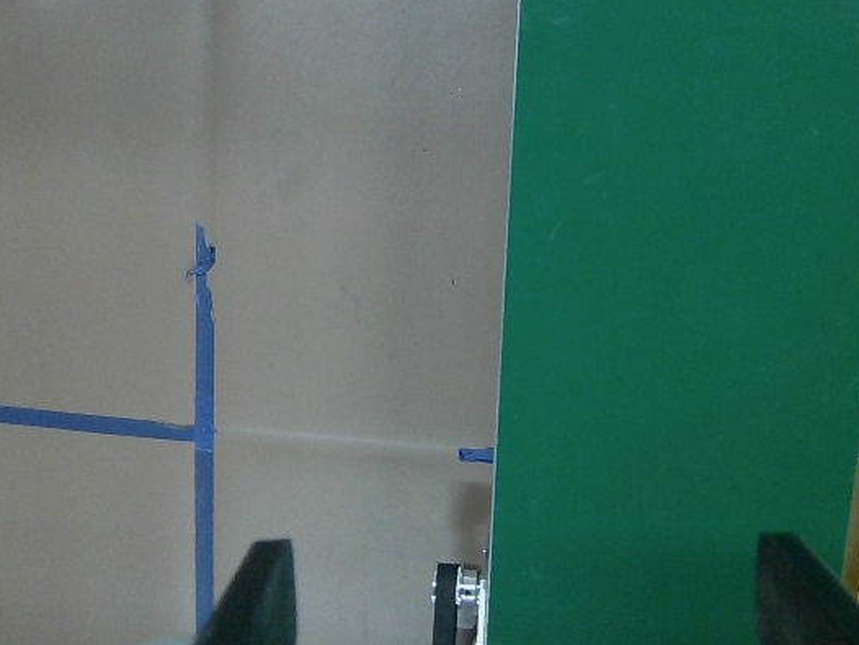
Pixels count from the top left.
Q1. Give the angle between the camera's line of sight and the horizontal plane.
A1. About 75 deg

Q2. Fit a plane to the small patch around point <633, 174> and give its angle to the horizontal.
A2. About 1 deg

